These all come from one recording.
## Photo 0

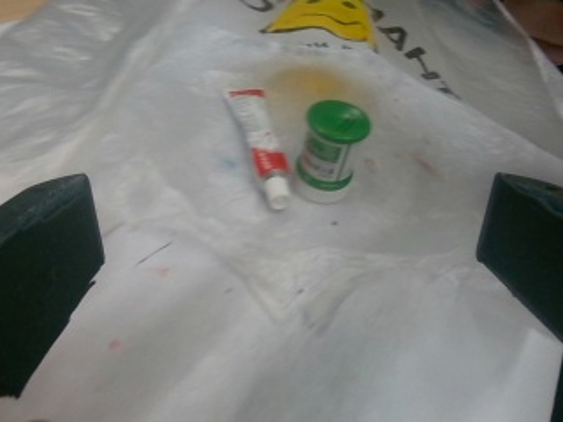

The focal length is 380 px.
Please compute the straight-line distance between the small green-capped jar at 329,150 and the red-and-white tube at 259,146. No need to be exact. 6 cm
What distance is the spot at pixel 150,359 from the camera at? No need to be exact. 17 cm
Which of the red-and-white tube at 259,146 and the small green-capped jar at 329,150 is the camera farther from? The red-and-white tube
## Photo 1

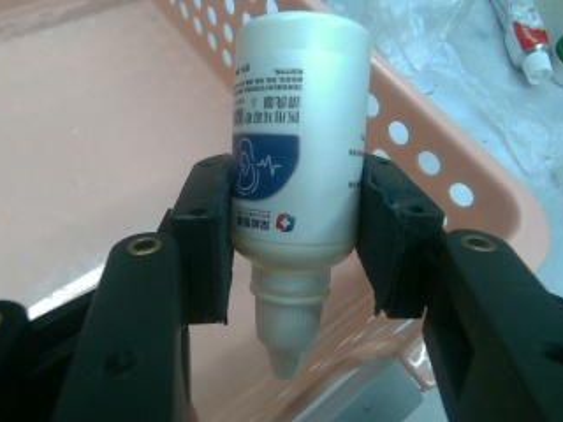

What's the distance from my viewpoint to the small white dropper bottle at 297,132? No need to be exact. 9 cm
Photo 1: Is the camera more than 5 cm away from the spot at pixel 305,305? Yep
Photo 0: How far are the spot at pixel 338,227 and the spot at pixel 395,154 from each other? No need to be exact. 10 cm
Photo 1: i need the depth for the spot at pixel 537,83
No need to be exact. 26 cm
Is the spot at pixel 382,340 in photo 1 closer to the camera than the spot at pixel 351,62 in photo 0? Yep
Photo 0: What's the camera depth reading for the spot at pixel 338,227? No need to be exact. 24 cm
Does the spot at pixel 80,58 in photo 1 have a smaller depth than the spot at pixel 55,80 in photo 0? Yep
